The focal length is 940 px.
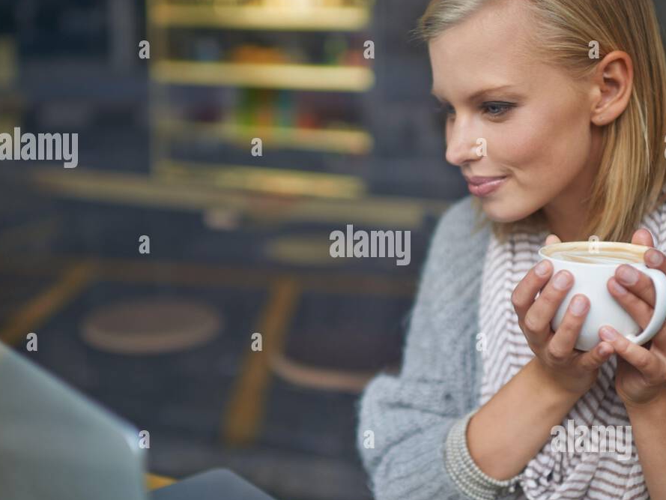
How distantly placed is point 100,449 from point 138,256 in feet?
12.6

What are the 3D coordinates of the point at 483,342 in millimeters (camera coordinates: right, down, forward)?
(177, 109, 1102)

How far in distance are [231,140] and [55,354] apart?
193 cm

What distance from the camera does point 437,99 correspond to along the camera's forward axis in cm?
100

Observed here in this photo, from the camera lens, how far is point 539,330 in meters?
0.79

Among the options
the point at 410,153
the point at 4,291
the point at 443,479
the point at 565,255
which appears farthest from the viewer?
the point at 410,153

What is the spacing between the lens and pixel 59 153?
14.9 feet

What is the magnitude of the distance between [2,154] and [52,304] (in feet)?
3.66

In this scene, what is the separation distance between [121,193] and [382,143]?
151 centimetres

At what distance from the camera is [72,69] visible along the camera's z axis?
492cm

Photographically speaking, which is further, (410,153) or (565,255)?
(410,153)

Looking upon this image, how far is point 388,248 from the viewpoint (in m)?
4.05

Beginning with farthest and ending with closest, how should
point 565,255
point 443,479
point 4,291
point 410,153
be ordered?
point 410,153 > point 4,291 > point 443,479 > point 565,255

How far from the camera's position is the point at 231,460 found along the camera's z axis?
3.01 meters

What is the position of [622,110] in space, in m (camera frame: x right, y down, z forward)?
(0.29, -0.14, 0.94)

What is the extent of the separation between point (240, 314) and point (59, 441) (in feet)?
11.2

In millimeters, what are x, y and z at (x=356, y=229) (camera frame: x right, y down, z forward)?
(105, -88, 4133)

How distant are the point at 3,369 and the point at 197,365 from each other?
310 centimetres

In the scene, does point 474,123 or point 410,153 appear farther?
point 410,153

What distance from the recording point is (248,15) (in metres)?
4.99

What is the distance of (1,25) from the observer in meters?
4.45

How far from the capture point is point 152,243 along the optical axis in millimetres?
4442

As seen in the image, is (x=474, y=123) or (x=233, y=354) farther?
(x=233, y=354)
